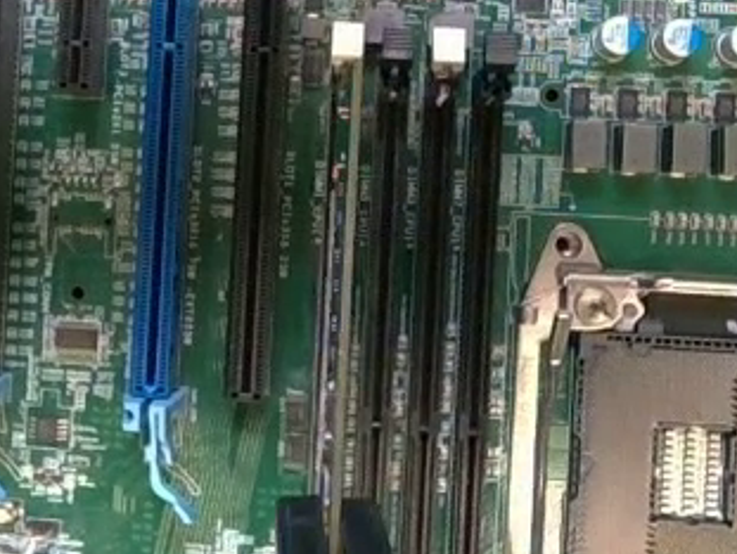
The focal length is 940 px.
Q1. Tell me how far it is between the spot at (197,143) and the spot at (550,467). Answer in centimetres. Answer in a sentence.
A1. That's roughly 10.5 cm.

Q2. Depth to the spot at (27,462), please. Answer in centimetres. Answer in a sentence.
A2. It's about 21.0 cm away.

Q3. How far is the spot at (486,495) from me, looking through this camera? Answer in centimetres. Answer in a sentence.
A3. I'd say 21.3 cm.

Q4. Please tell me the depth of the spot at (197,143) as seen from the camera. Answer in centimetres. Tell me briefly.
A4. About 20.5 cm from the camera.

Q5. If I'm looking through this camera, how far away is the spot at (721,119)? Answer in centimetres. Tell me briefly.
A5. Roughly 20.9 cm.

Q6. Guess how far the spot at (550,467) is from the lens. Answer in centimetres. Tell me briefly.
A6. Roughly 21.3 cm from the viewpoint.

Q7. How much is the distance from the spot at (527,339) to the spot at (27,462)? Answer in centimetres. Tell me briefly.
A7. About 11.5 cm, straight-line.

